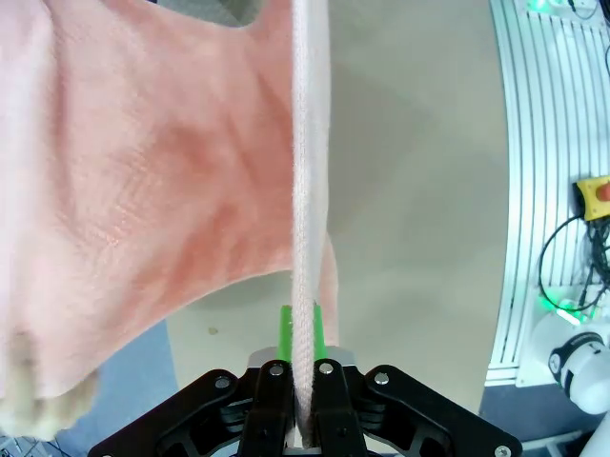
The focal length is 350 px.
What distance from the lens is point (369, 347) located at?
55.2 cm

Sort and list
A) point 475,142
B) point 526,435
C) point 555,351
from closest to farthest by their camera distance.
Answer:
1. point 475,142
2. point 555,351
3. point 526,435

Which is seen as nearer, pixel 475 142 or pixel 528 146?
pixel 475 142

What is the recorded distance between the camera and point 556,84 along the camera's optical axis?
0.534m

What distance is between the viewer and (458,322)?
51.5cm

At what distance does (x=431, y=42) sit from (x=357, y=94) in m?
0.149

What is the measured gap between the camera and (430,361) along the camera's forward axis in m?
0.535

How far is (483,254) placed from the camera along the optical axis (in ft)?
1.612

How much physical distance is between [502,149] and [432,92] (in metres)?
0.140

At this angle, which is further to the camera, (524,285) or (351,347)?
(524,285)

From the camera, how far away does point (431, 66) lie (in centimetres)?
46.3

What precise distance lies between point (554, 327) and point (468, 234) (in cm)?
32.4

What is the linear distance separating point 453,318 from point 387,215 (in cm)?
20.1

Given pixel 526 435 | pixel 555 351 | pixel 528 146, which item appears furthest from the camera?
pixel 526 435

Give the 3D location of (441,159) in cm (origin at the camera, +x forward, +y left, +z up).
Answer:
(48.3, -20.6, 11.2)

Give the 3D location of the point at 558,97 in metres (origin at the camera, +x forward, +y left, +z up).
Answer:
(0.538, -0.523, 0.282)

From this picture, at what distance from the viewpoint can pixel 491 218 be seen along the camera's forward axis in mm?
481

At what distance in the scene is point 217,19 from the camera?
0.515m

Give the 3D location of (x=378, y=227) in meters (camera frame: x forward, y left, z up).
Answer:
(0.518, -0.113, 0.011)

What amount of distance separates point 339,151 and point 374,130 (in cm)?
6.1

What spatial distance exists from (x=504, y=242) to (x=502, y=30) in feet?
1.454

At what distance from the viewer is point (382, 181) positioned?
0.507m

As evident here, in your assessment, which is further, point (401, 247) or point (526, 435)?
point (526, 435)
